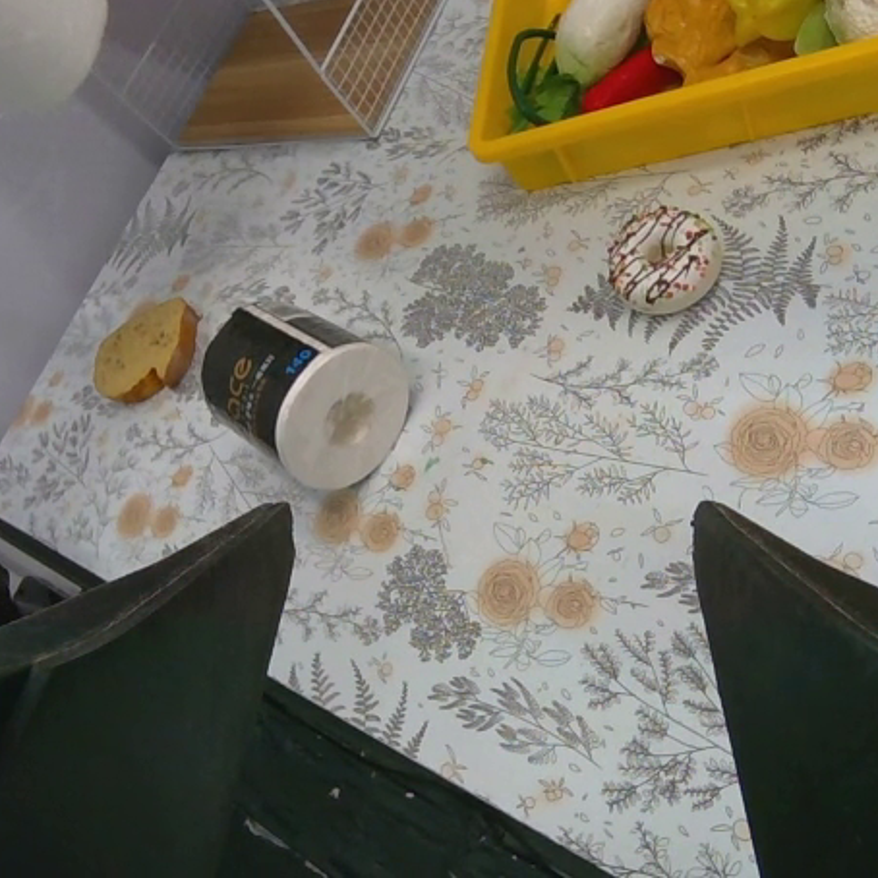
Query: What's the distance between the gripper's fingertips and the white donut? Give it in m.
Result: 0.352 m
